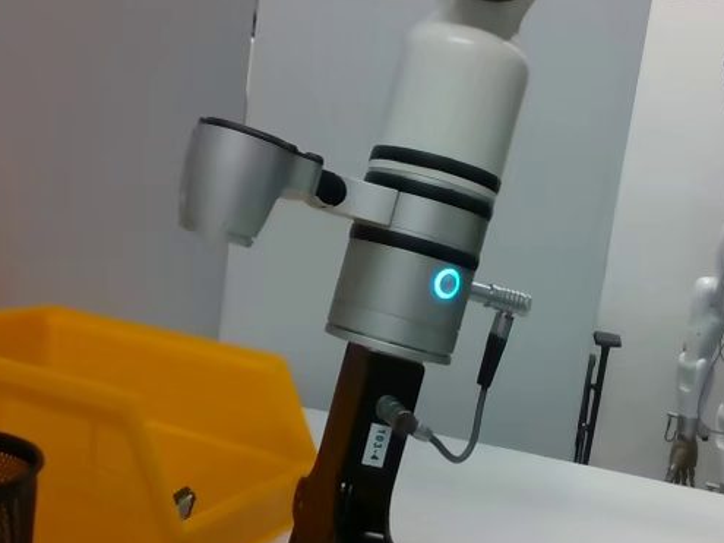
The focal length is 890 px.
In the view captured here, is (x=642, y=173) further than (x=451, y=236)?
Yes

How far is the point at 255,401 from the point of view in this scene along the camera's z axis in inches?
21.51

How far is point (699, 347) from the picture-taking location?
7.509 ft

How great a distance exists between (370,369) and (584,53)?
0.643 metres

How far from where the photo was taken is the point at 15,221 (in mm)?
616

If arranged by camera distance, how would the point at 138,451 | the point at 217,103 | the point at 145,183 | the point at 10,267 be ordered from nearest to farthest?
the point at 138,451, the point at 10,267, the point at 145,183, the point at 217,103

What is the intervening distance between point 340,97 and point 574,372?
376mm

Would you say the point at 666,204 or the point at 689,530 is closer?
the point at 689,530

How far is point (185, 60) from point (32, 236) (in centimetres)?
23.6

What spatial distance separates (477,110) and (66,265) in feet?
1.364

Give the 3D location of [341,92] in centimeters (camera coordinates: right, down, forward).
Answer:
(-2.0, -18.0, 90.7)

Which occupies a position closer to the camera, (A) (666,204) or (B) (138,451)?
(B) (138,451)

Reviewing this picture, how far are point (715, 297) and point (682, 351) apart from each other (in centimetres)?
18.9

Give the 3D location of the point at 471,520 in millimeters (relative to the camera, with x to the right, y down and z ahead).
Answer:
(80, 182, 643)

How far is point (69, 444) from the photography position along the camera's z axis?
445mm

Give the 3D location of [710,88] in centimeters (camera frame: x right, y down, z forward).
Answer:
(98.1, -51.5, 251.8)

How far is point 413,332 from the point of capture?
35.9 cm

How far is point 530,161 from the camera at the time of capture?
0.913 m

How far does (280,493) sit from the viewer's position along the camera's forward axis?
0.503 meters

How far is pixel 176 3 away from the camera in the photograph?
76.5 cm

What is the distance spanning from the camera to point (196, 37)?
0.805 meters

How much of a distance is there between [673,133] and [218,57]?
1.999 m

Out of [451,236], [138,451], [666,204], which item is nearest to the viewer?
[451,236]
